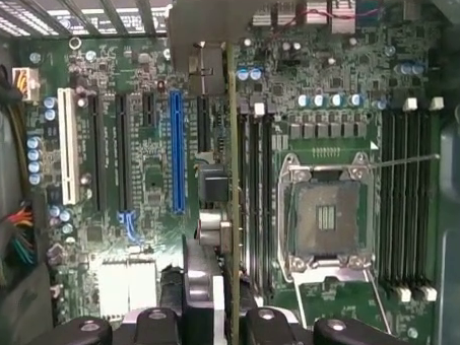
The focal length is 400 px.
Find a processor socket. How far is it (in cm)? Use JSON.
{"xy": [327, 216], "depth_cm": 31.3}
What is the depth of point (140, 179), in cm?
30.8
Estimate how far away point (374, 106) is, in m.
0.305
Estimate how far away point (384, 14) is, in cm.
29.6
